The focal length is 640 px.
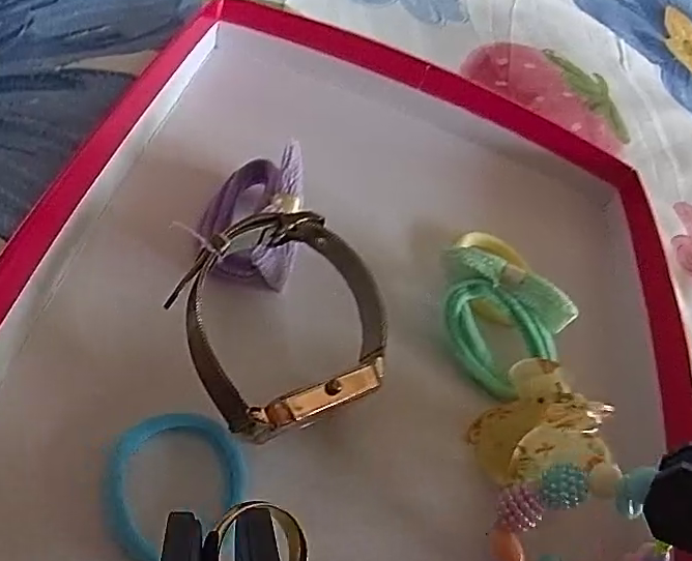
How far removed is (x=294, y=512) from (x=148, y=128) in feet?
0.467

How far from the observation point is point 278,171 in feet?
0.672

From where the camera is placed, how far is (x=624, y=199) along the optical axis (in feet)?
0.958

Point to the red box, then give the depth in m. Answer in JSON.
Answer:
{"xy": [40, 255], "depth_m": 0.157}

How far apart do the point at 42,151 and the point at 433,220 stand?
0.145 meters

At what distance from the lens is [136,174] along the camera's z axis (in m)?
0.207

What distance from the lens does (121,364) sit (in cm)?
16.2

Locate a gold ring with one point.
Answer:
(298,541)

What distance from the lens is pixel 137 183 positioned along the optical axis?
204 millimetres

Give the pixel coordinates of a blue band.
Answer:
(169,488)

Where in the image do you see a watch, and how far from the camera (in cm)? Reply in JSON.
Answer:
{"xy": [290, 333], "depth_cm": 18.9}

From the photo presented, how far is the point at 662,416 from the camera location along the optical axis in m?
0.208

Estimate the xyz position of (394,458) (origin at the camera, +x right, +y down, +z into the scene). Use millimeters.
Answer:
(14, 49, 174)

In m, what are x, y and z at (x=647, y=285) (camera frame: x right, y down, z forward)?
(0.129, -0.002, 0.250)

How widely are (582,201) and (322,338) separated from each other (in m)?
0.172

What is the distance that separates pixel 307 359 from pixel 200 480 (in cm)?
5.1

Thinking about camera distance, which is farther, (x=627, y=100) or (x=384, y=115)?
(x=627, y=100)

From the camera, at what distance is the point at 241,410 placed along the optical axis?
5.90 inches

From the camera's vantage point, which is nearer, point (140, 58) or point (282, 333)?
point (282, 333)

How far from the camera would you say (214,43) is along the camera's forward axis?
0.272 meters

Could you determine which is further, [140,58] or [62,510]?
[140,58]

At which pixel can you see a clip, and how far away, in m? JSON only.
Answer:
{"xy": [537, 437], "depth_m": 0.170}
